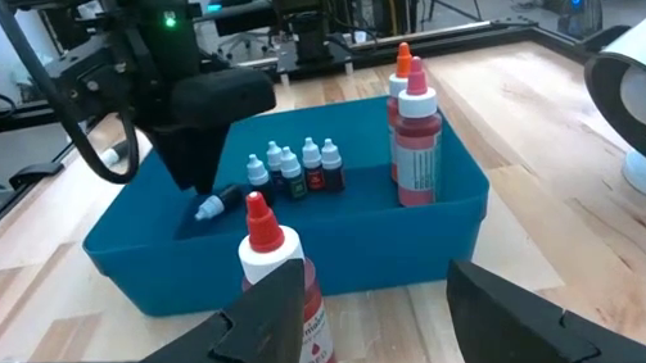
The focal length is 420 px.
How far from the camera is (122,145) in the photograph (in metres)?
0.544

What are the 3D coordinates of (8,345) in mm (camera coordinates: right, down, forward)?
(-221, 115, 292)

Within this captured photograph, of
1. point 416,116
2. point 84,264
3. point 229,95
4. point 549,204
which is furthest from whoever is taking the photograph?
point 84,264

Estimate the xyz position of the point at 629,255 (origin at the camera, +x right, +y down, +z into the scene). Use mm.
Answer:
(205, 50, 268)

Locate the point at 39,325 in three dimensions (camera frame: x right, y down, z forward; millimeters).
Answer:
(-208, 105, 305)

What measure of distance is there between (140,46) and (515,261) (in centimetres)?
28.9

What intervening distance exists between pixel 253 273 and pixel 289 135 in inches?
9.43

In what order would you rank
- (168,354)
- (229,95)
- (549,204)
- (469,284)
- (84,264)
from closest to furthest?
(168,354) < (469,284) < (229,95) < (549,204) < (84,264)

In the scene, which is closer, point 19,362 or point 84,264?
point 19,362

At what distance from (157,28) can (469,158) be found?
22.8 cm

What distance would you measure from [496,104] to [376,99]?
0.202 meters

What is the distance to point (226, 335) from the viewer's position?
0.066m

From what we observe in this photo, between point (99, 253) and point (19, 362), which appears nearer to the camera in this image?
point (99, 253)

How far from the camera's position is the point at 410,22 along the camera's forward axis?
1678mm

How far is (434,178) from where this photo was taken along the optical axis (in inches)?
12.79

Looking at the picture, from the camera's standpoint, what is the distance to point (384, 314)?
26.0 centimetres

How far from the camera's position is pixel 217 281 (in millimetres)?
260

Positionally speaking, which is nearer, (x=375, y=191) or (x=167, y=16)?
(x=167, y=16)

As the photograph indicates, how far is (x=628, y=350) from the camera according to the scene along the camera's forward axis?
2.28 inches

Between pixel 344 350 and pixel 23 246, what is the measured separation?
0.339m

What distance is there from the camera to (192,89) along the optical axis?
0.268m

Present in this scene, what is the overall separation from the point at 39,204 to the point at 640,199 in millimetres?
586

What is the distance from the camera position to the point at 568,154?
38.6 centimetres
